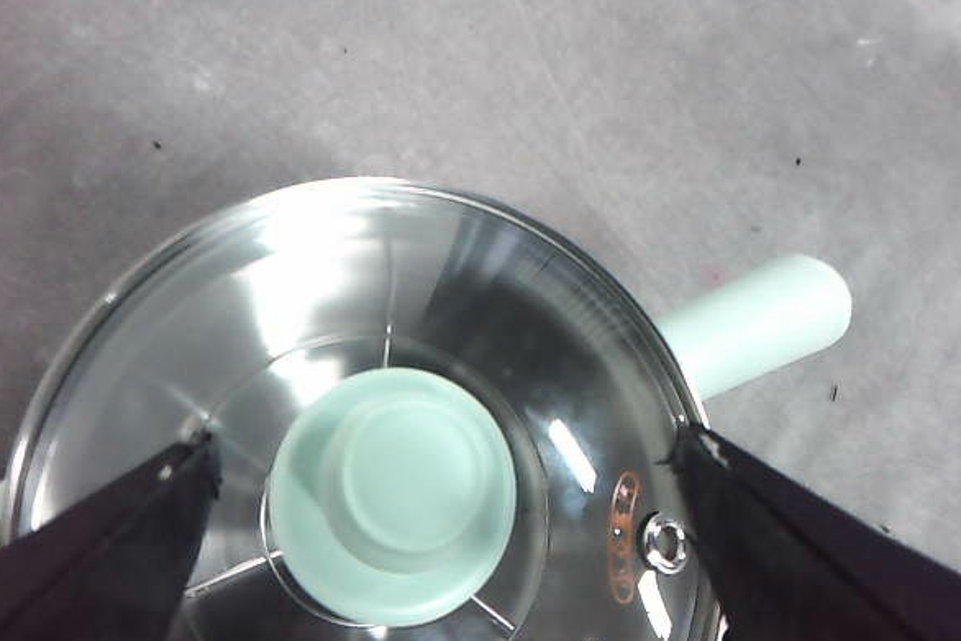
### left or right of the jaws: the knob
Left.

